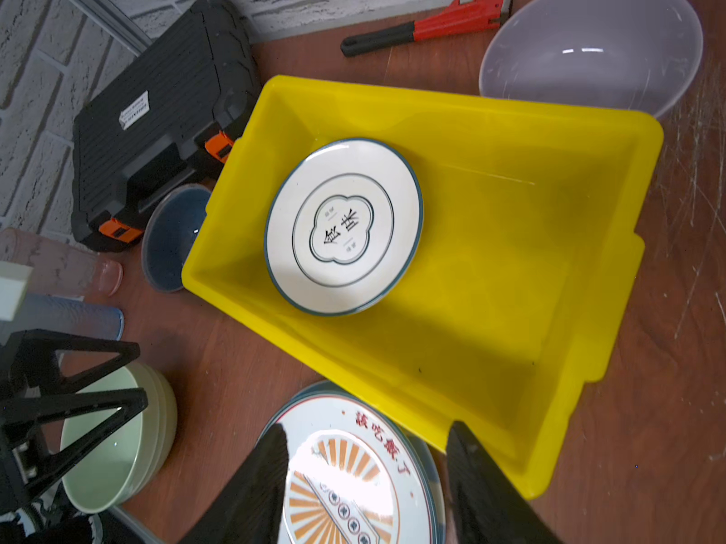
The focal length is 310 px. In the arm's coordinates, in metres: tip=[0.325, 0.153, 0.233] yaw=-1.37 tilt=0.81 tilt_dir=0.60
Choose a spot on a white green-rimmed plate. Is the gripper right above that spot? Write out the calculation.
White green-rimmed plate: at (345, 214)
Spot straight below the gripper: (450, 380)
Gap right in the image: about -0.108 m
Gap up in the image: about 0.176 m
Image right, in the arm's axes = (cos(yaw), sin(yaw)) = (cos(-1.37), sin(-1.37)) = (0.199, -0.980)
Image up, in the arm's axes = (-sin(yaw), cos(yaw)) = (0.980, 0.199)
Move = gap right * image right + gap up * image up = -0.108 * (0.199, -0.980) + 0.176 * (0.980, 0.199) = (0.151, 0.141) m
Target = tip + move = (0.325, 0.153) + (0.151, 0.141) = (0.476, 0.294) m
Length of the move = sqrt(0.151^2 + 0.141^2) = 0.207 m
Lined up (within 0.02 m)? 0.207 >= 0.02, so no
